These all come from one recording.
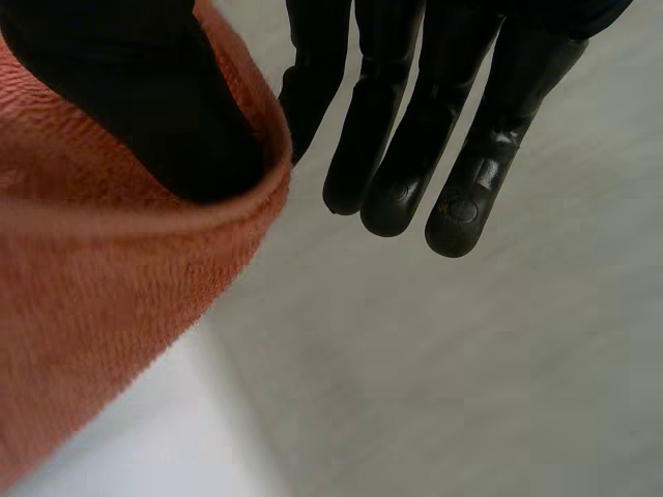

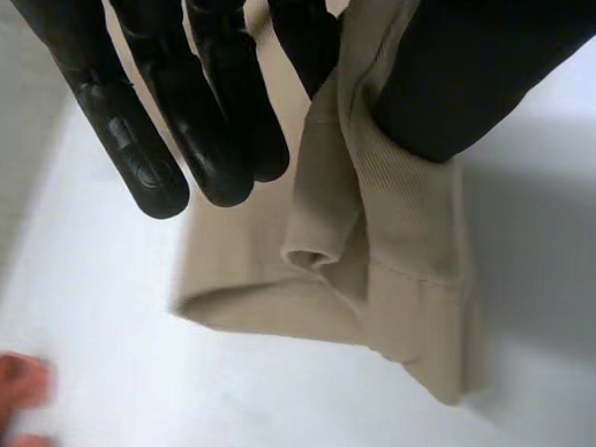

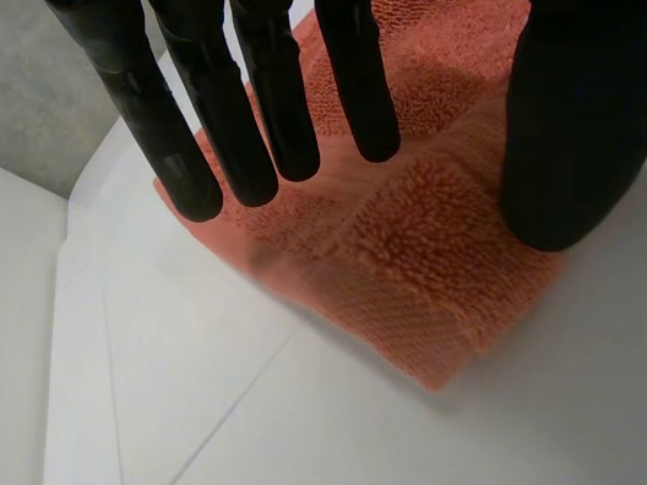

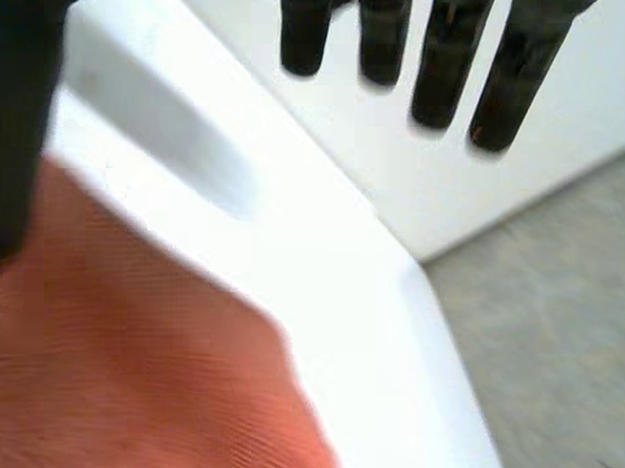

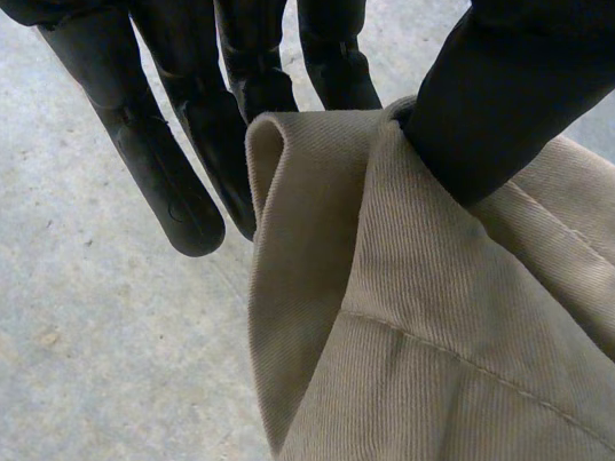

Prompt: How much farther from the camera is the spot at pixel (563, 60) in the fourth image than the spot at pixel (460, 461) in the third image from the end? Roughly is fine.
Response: 497 millimetres

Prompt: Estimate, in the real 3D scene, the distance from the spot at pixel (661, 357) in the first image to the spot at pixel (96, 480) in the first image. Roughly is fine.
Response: around 591 millimetres

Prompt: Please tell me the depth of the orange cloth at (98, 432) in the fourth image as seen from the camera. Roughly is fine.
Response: around 169 millimetres

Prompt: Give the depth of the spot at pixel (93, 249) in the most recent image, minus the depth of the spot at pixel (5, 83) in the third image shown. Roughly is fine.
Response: 86 millimetres

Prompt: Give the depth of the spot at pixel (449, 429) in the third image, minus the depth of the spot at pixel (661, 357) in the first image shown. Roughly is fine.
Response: -341 millimetres

